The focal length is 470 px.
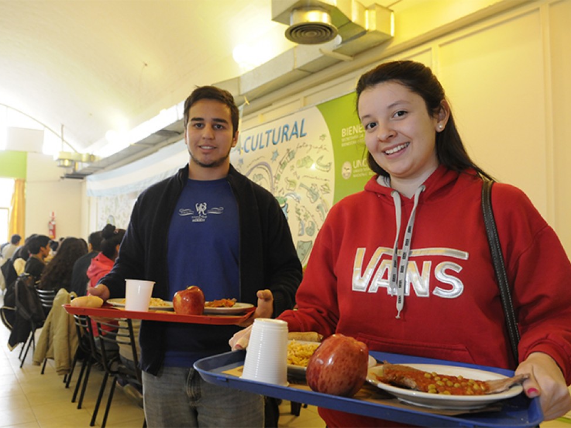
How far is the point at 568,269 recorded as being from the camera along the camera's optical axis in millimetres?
978

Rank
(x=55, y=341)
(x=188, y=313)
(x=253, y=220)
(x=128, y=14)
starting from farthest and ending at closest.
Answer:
(x=128, y=14) → (x=55, y=341) → (x=253, y=220) → (x=188, y=313)

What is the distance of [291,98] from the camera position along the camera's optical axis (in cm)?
554

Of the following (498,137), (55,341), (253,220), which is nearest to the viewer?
(253,220)

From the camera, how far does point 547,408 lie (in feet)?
2.46

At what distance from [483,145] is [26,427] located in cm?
405

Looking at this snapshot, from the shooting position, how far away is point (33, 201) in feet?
51.9

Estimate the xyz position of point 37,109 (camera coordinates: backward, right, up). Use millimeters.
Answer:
(-13849, -7367, 3105)

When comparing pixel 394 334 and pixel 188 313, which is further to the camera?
pixel 188 313

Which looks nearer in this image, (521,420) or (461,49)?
(521,420)

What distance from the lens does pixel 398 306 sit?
108cm

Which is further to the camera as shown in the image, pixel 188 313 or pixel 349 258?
pixel 188 313

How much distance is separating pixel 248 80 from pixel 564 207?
3.72m

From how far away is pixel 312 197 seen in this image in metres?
4.70

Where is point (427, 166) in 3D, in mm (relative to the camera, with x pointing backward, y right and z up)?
(-1212, 371, 123)

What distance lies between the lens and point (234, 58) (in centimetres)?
576

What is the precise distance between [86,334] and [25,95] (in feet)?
37.5

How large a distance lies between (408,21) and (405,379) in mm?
4001

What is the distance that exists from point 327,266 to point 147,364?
0.84 meters

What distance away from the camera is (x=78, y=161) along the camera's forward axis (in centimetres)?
1132

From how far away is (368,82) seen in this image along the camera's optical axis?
1.20 m

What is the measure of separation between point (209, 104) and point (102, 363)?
2585 mm

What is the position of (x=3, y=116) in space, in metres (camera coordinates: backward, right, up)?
(-15.11, -9.16, 3.16)
